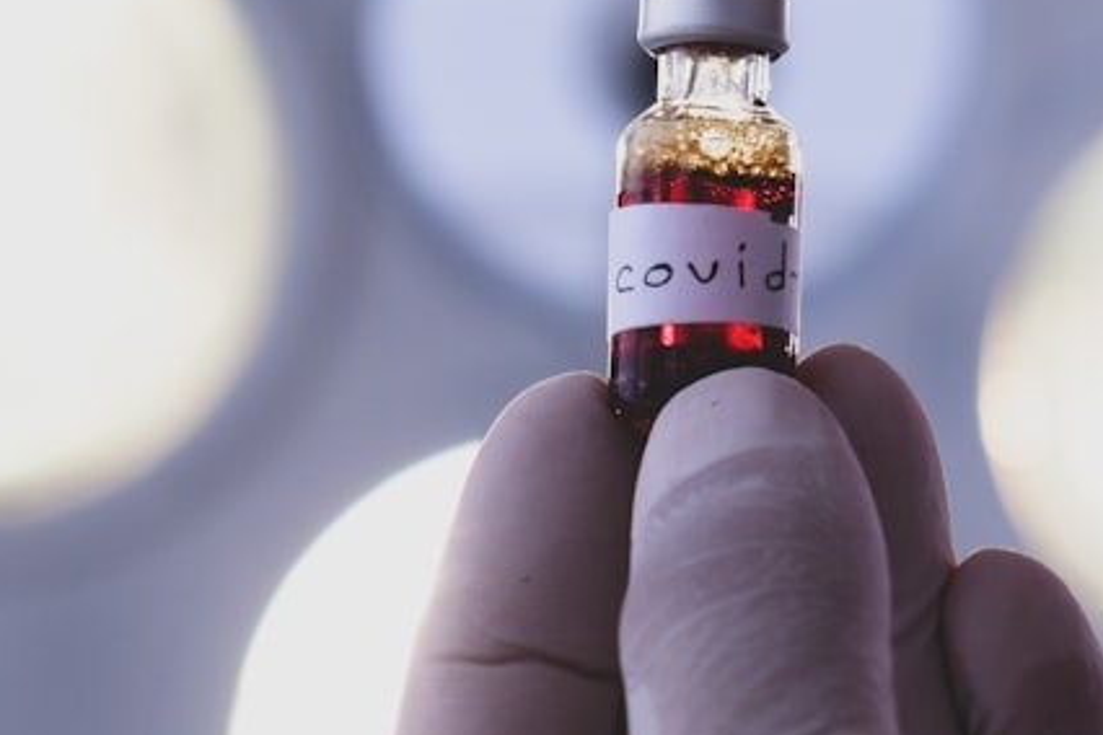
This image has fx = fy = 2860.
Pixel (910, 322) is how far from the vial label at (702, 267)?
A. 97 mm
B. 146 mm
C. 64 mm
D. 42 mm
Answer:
C
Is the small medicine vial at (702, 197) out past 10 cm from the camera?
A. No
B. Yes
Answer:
B
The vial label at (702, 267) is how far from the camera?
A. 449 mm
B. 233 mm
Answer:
B
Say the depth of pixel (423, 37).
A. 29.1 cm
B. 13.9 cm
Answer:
A
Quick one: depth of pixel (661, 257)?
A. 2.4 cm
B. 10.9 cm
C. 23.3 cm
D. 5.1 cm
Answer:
C
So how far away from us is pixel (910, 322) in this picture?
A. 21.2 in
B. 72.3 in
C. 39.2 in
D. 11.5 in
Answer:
D
